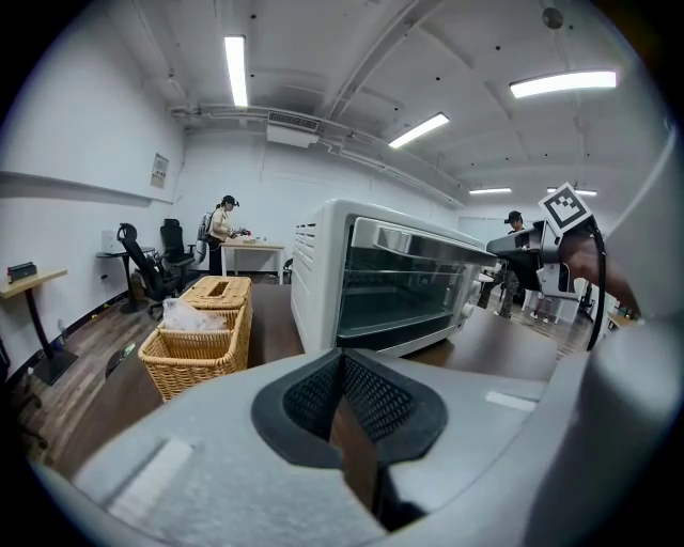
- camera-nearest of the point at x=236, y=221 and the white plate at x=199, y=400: White plate not visible.
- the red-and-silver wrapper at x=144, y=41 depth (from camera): No red-and-silver wrapper in this image.
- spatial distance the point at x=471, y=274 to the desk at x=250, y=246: 2.69 metres.
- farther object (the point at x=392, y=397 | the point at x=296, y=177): The point at x=296, y=177.
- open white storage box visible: False.
